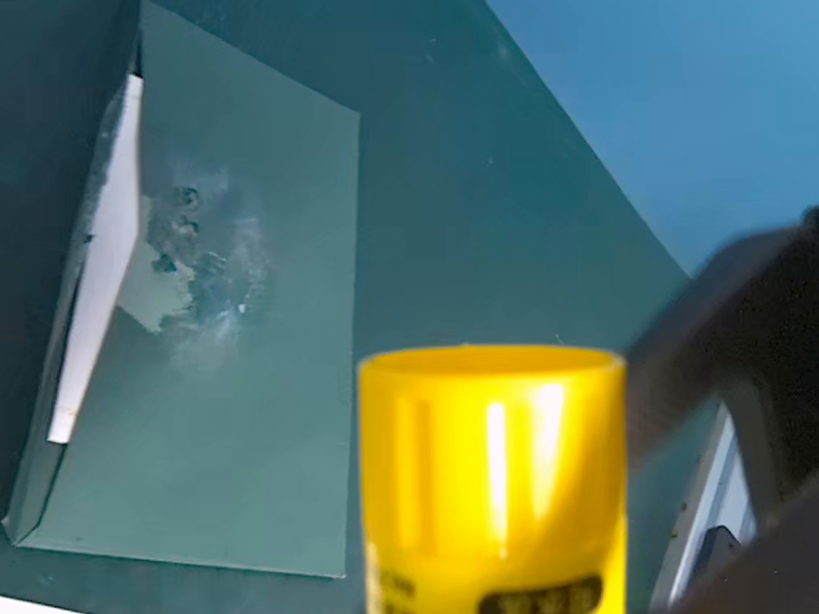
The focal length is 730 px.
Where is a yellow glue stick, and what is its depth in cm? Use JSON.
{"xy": [491, 431], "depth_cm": 7.3}
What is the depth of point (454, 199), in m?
0.38
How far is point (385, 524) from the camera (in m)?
0.08
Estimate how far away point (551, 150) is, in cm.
45.9
